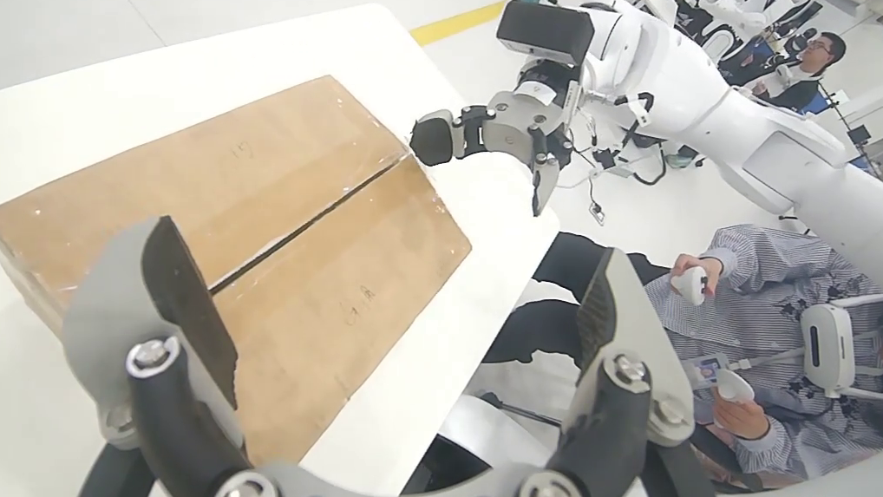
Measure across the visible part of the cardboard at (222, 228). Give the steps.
Actual span ≈ 24.0 cm
Edges: (127, 150), (381, 358)
Span in the image = √((381 − 127)² + (358 − 150)²) = 328 px
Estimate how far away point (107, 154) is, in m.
0.430
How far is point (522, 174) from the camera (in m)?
0.861
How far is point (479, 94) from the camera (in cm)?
220.1
